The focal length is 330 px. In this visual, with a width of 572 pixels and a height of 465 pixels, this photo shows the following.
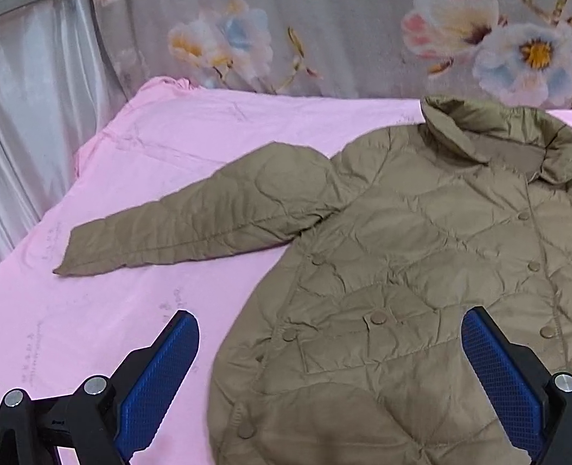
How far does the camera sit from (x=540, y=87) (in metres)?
0.461

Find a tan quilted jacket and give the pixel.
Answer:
[437, 269]

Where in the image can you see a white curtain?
(14, 85)

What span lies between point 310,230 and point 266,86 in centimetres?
45.9

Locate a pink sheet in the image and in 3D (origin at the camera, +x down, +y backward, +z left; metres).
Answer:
[122,194], at (-0.065, -0.546, 0.291)

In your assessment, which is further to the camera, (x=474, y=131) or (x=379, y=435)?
(x=474, y=131)

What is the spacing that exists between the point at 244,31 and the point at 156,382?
2.279 ft

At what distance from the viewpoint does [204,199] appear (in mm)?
458

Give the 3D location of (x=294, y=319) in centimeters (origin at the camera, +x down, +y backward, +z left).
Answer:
(7.7, -29.4, -0.7)

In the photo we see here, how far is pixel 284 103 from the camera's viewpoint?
0.668m

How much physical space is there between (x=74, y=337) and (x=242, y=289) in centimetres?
22.5

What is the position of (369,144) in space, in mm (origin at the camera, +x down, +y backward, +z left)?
(-129, -474, -121)

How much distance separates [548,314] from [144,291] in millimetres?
425

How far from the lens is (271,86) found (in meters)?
0.699

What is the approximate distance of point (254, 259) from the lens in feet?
1.283

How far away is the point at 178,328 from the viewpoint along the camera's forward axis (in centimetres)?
10.2

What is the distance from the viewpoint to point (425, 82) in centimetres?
56.5

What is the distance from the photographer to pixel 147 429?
7.3 cm

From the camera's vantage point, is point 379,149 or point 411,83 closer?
point 379,149
